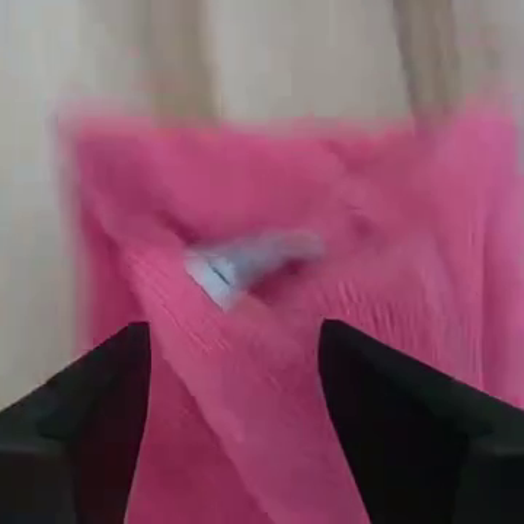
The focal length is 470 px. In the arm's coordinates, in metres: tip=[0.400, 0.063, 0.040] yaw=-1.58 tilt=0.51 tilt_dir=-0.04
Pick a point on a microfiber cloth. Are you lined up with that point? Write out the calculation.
Microfiber cloth: pixel (403, 194)
Going straight down, the gripper lands at: (228, 342)
Error right in the image ~ 0.058 m
Error up in the image ~ 0.047 m
Image right, in the arm's axes = (cos(yaw), sin(yaw)) = (cos(-1.58), sin(-1.58)) = (-0.009, -1.000)
Image up, in the arm's axes = (-sin(yaw), cos(yaw)) = (1.000, -0.009)
Move = error right * image right + error up * image up = 0.058 * (-0.009, -1.000) + 0.047 * (1.000, -0.009) = (0.046, -0.058) m
New position = tip + move = (0.400, 0.063) + (0.046, -0.058) = (0.446, 0.005) m
Distance to move = sqrt(0.046**2 + (-0.058)**2) = 0.074 m
Lined up (within 0.02 m)? 0.074 >= 0.02, so no
